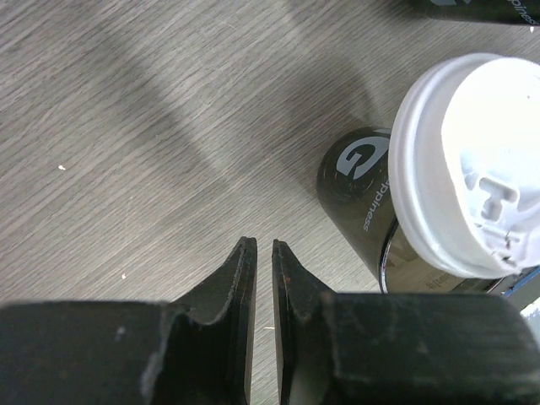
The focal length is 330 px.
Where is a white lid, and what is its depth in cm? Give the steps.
Location: (464, 162)
Opposite edges: (464, 56), (464, 276)
Apparent span = 276 - 56 = 220 px
Physical span ≈ 7.9 cm
Distance = focal length · physical span / apparent span = 330 · 7.9 / 220 = 11.8 cm
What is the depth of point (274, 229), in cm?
22.1
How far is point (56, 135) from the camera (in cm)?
15.8
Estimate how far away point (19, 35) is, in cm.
13.9
